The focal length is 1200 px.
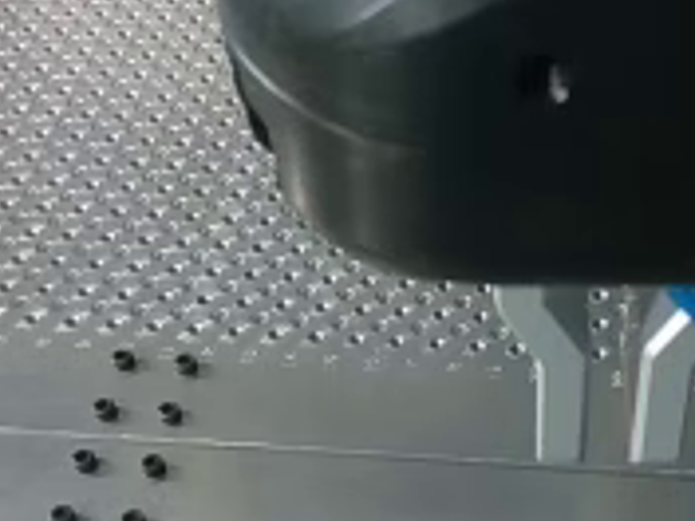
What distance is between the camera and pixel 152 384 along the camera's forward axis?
58.4 centimetres

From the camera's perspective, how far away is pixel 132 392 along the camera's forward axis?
58.1 cm

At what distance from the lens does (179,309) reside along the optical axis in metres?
0.62

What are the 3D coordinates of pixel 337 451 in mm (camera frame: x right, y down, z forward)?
(-5, 87, 545)

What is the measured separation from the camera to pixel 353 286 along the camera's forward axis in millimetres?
621

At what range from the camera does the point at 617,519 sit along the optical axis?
0.51 m

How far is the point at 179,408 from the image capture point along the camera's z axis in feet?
1.87

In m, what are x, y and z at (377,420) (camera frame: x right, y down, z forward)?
(0.013, 0.074, 0.556)

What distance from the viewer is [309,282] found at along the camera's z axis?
0.62m

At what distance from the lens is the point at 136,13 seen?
80.9cm

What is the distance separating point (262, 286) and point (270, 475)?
0.12m

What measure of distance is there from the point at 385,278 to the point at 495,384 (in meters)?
0.09

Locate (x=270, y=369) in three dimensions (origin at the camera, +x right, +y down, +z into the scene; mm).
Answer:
(-37, 52, 585)

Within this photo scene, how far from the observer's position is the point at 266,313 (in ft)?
2.00
